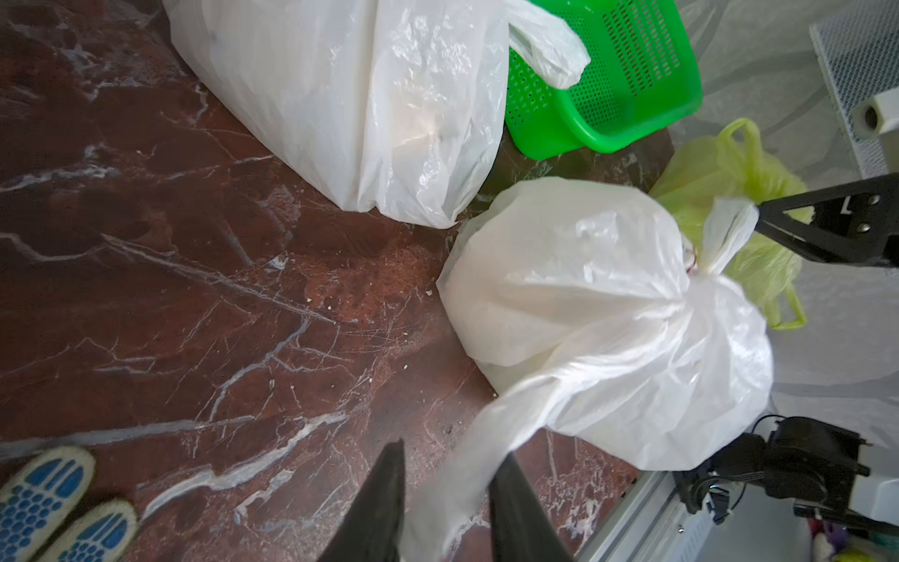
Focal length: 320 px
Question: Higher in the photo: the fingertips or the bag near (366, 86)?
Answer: the bag near (366, 86)

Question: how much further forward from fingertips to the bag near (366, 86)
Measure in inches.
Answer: about 6.2 in

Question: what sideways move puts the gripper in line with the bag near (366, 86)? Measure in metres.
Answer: left by 0.049 m

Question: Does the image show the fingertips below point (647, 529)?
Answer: no

